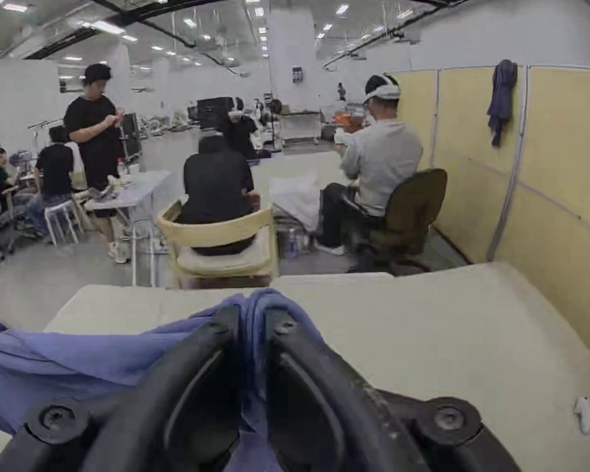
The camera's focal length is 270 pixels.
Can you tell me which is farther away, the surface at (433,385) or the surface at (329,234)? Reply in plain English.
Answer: My answer is the surface at (329,234).
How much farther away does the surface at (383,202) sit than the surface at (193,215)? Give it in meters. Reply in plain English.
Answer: I'd say 0.20 m.
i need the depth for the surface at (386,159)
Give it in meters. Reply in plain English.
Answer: The camera is 1.34 m from the surface at (386,159).
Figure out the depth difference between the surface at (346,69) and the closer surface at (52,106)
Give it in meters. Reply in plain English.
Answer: Roughly 2.35 m.
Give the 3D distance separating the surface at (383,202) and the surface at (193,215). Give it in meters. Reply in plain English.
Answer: Roughly 1.02 m in a straight line.
